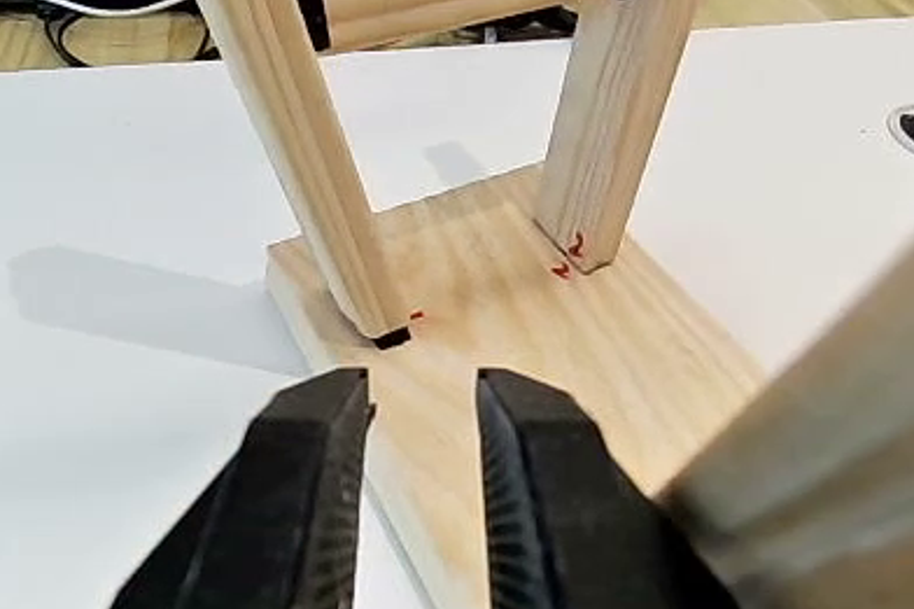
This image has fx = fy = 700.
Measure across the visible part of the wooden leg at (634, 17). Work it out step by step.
Actual size ≈ 3.1 cm
Edges: (592, 5), (686, 33)
Size in pixels = sqrt((686 - 592)^2 + (33 - 5)^2) = 98 px
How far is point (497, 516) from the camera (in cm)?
8.5
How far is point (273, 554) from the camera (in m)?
0.06
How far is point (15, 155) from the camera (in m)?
0.34
